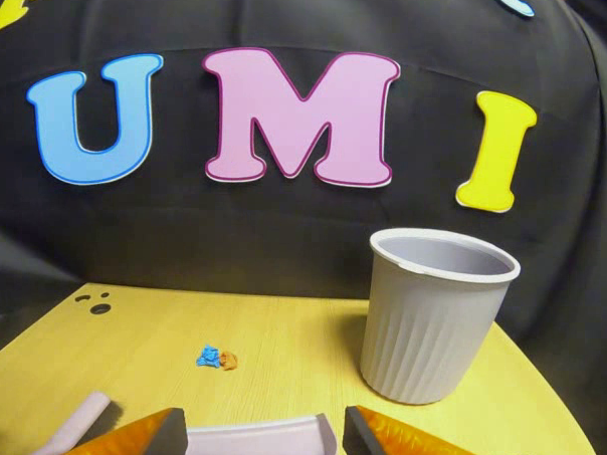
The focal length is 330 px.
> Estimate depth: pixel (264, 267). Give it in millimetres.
710 mm
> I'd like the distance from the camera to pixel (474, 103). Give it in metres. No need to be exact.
0.58 m
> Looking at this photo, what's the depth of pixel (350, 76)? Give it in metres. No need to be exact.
0.56 m
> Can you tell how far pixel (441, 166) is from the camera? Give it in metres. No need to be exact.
0.63 m
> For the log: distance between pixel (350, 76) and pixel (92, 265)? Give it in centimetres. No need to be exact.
77 cm
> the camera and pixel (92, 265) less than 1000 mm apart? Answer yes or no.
Yes
